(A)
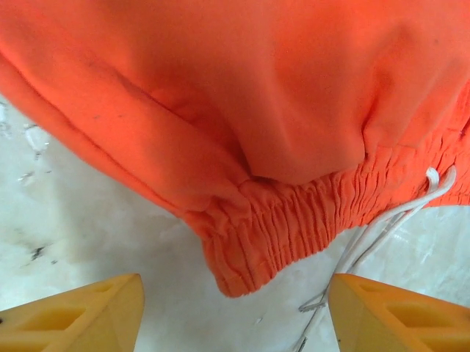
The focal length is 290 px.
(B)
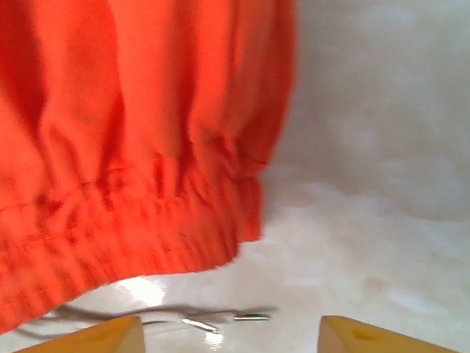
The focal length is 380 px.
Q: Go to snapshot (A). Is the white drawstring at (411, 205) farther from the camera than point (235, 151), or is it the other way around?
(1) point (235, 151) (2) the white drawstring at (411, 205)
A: 2
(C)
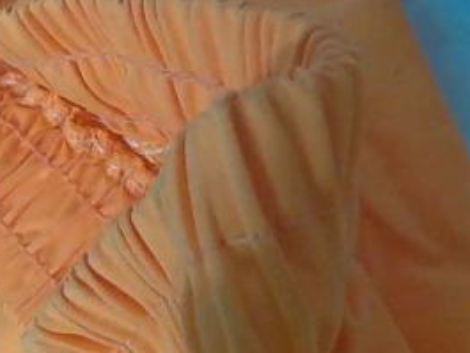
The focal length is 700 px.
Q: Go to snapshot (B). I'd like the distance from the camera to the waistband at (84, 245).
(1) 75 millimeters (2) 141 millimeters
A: 2
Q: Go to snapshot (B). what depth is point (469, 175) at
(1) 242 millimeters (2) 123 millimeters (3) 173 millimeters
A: 3
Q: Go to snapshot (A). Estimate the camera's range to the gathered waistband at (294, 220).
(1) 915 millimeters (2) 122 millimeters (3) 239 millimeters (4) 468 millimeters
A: 2
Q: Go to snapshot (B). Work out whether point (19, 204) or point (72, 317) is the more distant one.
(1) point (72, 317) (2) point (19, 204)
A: 1
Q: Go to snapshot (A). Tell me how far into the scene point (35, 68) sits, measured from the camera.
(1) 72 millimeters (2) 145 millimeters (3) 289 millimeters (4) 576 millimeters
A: 1
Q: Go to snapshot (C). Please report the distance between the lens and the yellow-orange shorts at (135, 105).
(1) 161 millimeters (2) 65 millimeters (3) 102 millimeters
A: 1
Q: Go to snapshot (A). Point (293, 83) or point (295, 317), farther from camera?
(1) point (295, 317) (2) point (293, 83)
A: 1
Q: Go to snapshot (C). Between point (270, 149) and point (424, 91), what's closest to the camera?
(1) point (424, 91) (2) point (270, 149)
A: 2
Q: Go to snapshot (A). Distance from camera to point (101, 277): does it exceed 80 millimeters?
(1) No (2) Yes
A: 2
